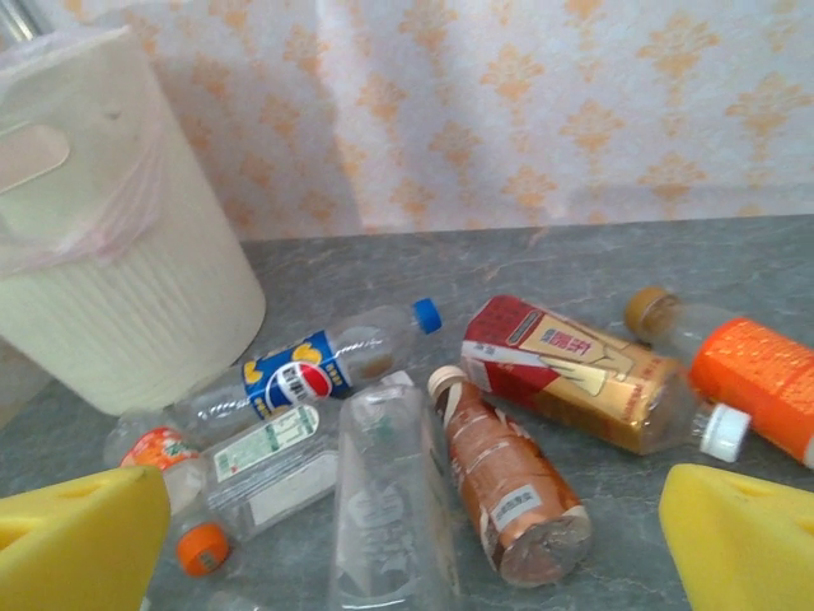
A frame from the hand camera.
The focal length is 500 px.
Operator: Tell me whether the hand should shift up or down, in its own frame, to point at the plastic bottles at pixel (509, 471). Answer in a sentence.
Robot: In gripper coordinates, the vertical direction toward the plastic bottles at pixel (509, 471) is down.
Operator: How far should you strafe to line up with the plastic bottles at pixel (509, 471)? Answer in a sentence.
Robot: I need to move sideways to line up with the plastic bottles at pixel (509, 471), and the move is 0.054 m to the right.
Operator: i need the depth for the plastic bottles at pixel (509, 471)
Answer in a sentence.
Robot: The estimated depth of the plastic bottles at pixel (509, 471) from the camera is 0.276 m.
